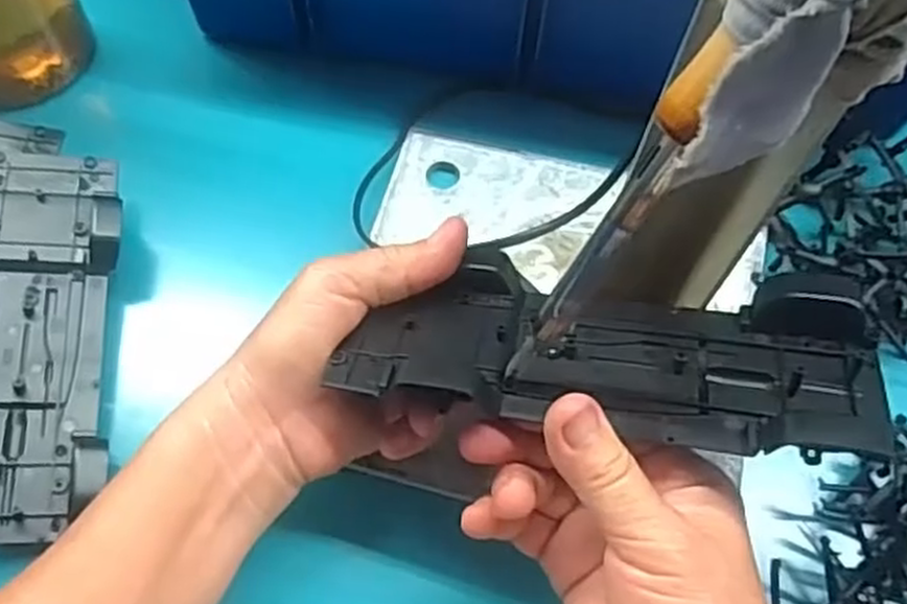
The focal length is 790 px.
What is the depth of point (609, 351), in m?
0.264
